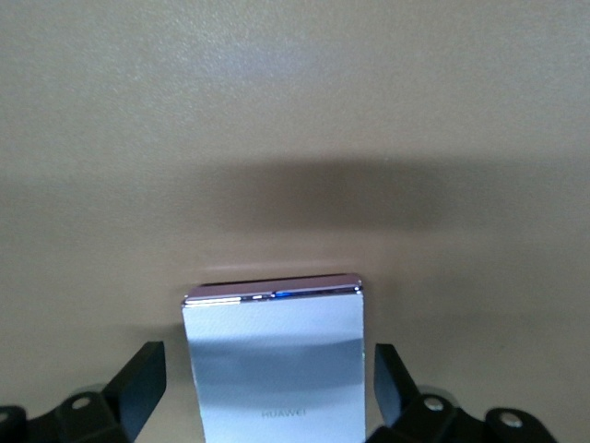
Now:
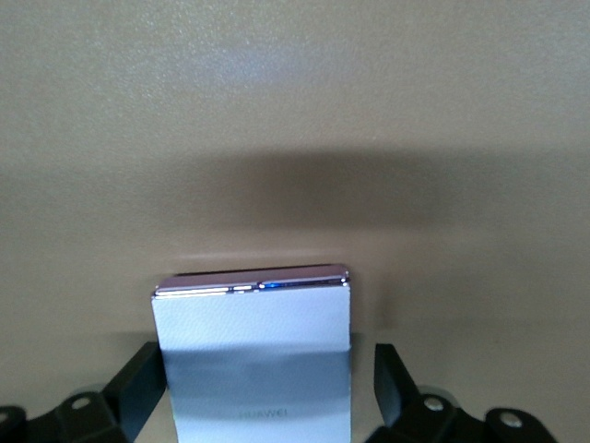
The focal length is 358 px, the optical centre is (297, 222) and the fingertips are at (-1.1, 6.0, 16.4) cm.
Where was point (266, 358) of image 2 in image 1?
[286, 359]
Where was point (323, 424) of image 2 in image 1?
[339, 415]
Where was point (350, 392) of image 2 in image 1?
[364, 387]
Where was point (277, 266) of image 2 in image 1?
[296, 275]
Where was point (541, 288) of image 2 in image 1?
[543, 290]
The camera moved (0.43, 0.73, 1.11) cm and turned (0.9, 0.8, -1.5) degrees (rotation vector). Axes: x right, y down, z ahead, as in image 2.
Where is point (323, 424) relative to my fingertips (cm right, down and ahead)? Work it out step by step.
Same point in image 1: (339, 415)
Lens distortion: small
Without the rotation = (339, 415) rotated by (-0.9, -0.8, 1.5) degrees = (329, 423)
Shift in x = 329 − 323 = 6 px, too small to triangulate
Estimated depth ≈ 15.0 cm
Right of the camera = (x − centre x) × depth / focal length = (323 − 297) × 15.0 / 358 = 1.1 cm
Down from the camera = (y − centre y) × depth / focal length = (424 − 222) × 15.0 / 358 = 8.5 cm
From the fingertips = (right, down, depth) − fingertips = (1.1, 8.5, 15.0) − (-1.1, 6.0, 16.4) = (2.2, 2.5, -1.4) cm
Between the fingers? no
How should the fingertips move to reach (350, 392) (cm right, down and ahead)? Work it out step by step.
Same point in image 1: (364, 387)
Lens distortion: small
Without the rotation = (364, 387) rotated by (-0.9, -0.8, 1.5) degrees = (355, 395)
Shift in x = 355 − 350 = 5 px, too small to triangulate
Estimated depth ≈ 14.8 cm
Right of the camera = (x − centre x) × depth / focal length = (350 − 297) × 14.8 / 358 = 2.2 cm
Down from the camera = (y − centre y) × depth / focal length = (392 − 222) × 14.8 / 358 = 7.0 cm
From the fingertips = (right, down, depth) − fingertips = (2.2, 7.0, 14.8) − (-1.1, 6.0, 16.4) = (3.3, 1.0, -1.6) cm
Between the fingers? maybe
